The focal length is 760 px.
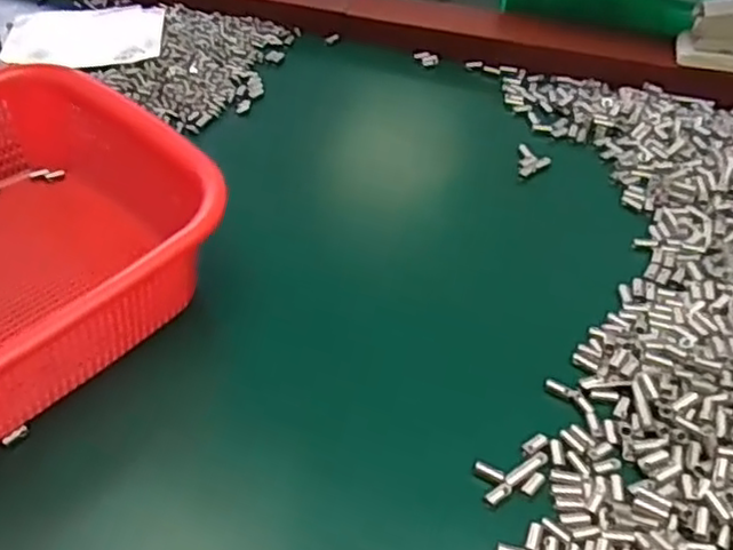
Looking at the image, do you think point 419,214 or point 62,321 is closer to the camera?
point 62,321

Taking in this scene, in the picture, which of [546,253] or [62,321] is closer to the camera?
[62,321]

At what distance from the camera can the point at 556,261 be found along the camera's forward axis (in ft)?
1.493

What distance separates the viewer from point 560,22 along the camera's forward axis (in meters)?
0.605

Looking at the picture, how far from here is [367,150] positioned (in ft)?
1.678

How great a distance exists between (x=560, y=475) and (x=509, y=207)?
18.4 centimetres

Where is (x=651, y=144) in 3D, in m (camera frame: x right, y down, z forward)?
(0.177, -0.084, 0.521)

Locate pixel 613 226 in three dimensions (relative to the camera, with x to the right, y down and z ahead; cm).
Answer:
(14.0, -2.9, 47.5)

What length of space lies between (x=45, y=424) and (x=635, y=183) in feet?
1.220

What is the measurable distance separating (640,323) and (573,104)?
7.70 inches

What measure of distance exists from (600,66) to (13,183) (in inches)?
16.56

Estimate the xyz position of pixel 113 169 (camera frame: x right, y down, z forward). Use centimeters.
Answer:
(-15.5, -6.4, 44.5)

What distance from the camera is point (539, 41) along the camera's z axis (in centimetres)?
59.9

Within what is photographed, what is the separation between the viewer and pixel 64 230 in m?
0.439

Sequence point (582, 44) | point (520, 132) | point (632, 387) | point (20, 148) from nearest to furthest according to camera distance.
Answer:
point (632, 387) < point (20, 148) < point (520, 132) < point (582, 44)

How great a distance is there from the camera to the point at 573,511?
0.342 m

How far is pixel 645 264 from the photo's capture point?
453 millimetres

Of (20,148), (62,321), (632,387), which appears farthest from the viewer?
(20,148)

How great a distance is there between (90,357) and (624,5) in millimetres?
453

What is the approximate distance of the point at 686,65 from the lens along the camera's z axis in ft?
1.837

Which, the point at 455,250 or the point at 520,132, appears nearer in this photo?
the point at 455,250

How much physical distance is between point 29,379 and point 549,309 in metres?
0.266

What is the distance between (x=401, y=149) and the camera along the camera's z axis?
517mm
